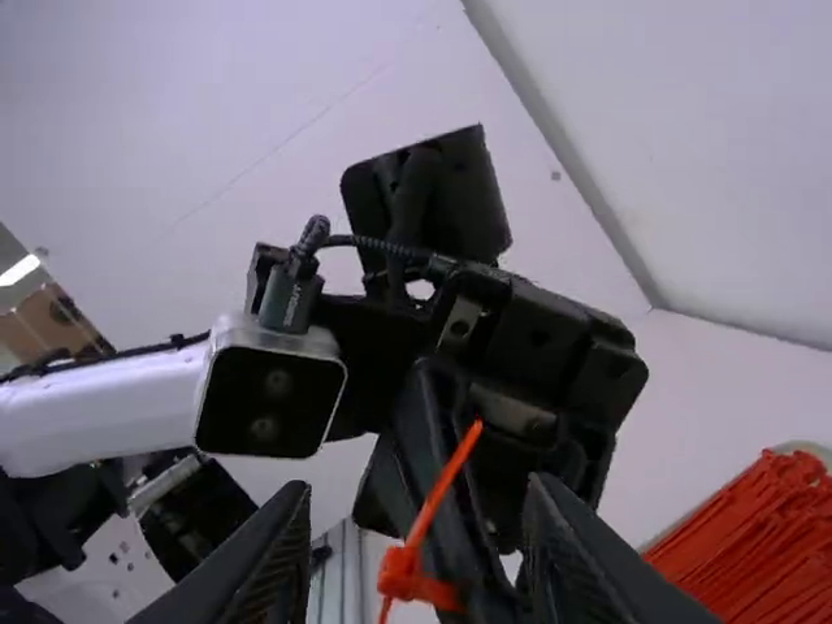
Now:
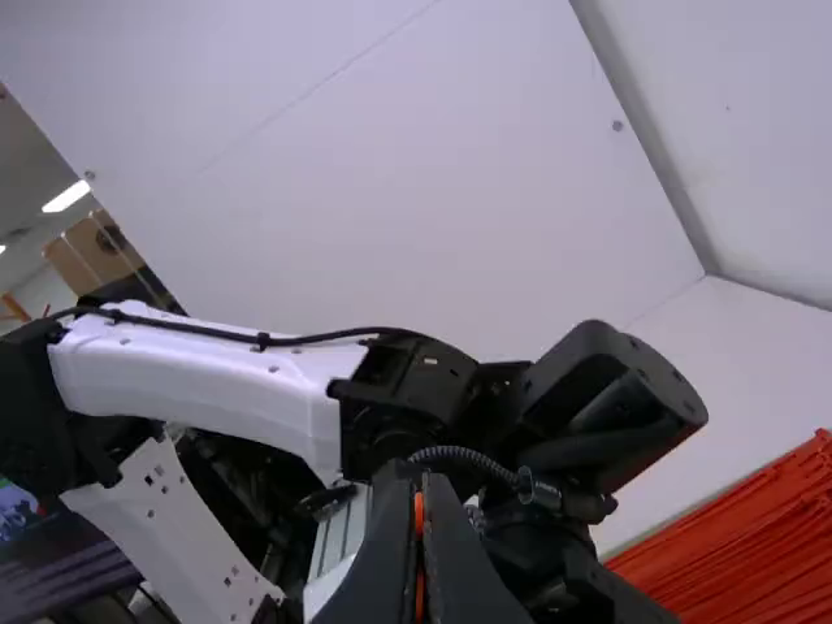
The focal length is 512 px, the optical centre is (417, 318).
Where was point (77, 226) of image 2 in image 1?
[29, 300]
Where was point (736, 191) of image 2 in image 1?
[669, 230]
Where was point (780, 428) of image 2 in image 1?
[731, 451]
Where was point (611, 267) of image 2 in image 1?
hidden
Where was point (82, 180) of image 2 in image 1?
[32, 254]
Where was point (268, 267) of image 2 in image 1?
hidden
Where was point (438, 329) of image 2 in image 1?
hidden
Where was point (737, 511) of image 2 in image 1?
[700, 537]
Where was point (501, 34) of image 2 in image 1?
[440, 99]
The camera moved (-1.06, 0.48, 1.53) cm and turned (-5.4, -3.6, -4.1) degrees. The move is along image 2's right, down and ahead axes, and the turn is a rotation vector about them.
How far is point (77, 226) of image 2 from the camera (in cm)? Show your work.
In image 1: (29, 300)
Lens distortion: small
Corrected for the turn = (29, 300) rotated by (5.4, 3.6, 4.1) degrees = (78, 228)
Disparity in y = 228 − 226 = 2 px, too small to triangulate
Depth by eye ≈ 243.0 cm
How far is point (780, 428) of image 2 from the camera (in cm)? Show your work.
In image 1: (731, 451)
Lens distortion: small
Corrected for the turn = (731, 451) rotated by (5.4, 3.6, 4.1) degrees = (760, 428)
Disparity in x = 760 − 780 = -20 px
Pixels from centre = 760 − 417 = 343 px
Depth = (focal length × move right − pixels from centre × move ahead) ÷ disparity = (512 × (-1.06) − 343 × 1.53) ÷ (-20) = (-542.72 − 524.79) ÷ (-20) = -1067.51 ÷ (-20) = 53.4 cm
